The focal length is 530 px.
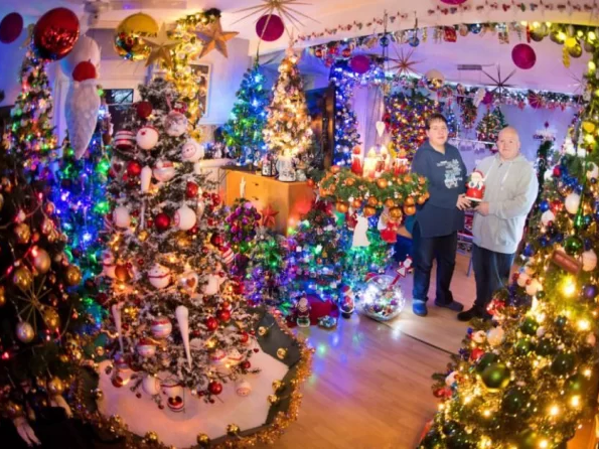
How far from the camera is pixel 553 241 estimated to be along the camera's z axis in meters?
2.98

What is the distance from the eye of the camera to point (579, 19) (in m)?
2.72

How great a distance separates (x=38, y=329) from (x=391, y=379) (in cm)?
230

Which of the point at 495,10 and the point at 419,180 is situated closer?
the point at 495,10

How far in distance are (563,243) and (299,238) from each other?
2.29 m

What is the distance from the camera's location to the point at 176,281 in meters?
2.93

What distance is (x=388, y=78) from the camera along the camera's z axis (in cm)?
744

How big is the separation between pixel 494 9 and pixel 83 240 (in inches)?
136

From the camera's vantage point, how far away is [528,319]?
2623 mm

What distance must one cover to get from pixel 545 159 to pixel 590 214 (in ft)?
19.2

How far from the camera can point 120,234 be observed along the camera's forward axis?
2.93m

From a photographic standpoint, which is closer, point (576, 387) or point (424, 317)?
point (576, 387)

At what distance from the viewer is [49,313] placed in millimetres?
2263

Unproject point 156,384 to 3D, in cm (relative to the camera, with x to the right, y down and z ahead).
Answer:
(-79, 88, 296)

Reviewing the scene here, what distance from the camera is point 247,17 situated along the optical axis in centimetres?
475

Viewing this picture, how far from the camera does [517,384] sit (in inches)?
91.9

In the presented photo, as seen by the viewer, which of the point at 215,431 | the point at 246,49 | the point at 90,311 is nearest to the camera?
the point at 215,431

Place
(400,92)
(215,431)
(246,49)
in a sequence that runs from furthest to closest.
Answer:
(400,92), (246,49), (215,431)

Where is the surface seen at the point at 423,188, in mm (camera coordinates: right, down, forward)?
(999, -288, 4240)

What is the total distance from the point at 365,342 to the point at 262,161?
223cm

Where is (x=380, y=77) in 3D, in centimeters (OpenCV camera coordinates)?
(104, -191, 683)

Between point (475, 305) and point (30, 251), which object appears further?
point (475, 305)

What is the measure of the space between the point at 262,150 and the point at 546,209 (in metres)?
3.19
